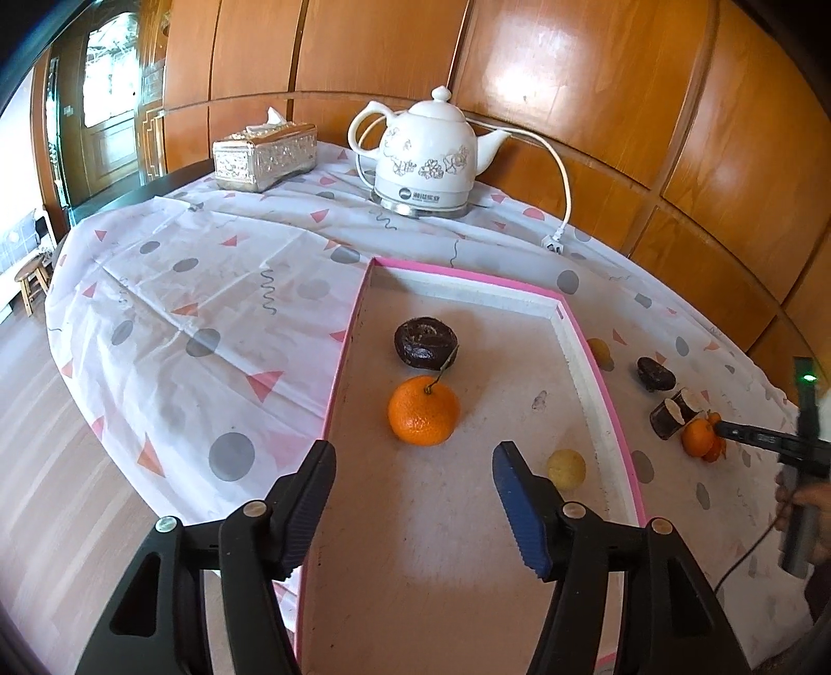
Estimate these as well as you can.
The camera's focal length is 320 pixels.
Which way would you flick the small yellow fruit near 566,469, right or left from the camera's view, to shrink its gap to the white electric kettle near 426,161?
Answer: Left
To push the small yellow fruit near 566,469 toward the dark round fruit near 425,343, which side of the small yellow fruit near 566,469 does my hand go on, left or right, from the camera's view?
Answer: Right
